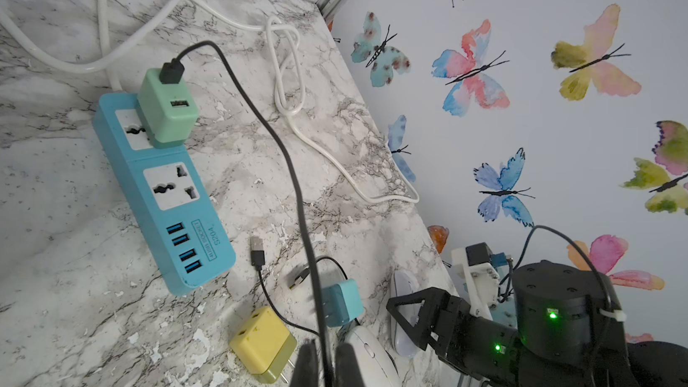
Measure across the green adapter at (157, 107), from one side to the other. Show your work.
True span ~ 4.6 cm
Edges: (138, 114), (192, 96)
Span in the image = sqrt((192 - 138)**2 + (114 - 96)**2) = 57 px
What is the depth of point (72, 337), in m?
0.183
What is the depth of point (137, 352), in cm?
20.3
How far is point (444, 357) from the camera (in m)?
0.293
